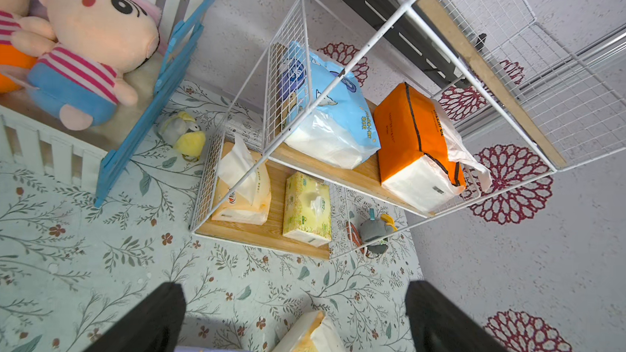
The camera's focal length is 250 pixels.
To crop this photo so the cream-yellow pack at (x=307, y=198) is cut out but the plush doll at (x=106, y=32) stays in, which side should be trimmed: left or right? Right.
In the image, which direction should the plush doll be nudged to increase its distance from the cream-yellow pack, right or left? Left.
